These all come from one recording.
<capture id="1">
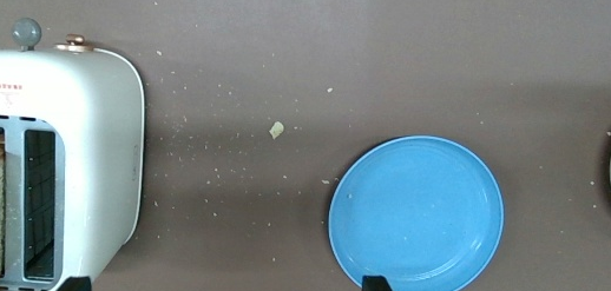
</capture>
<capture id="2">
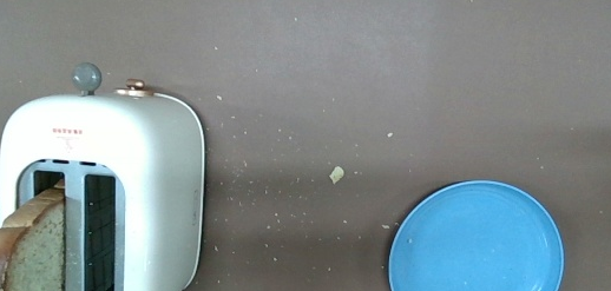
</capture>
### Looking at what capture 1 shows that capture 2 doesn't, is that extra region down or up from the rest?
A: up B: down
B

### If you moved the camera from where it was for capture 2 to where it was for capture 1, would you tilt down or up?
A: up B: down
B

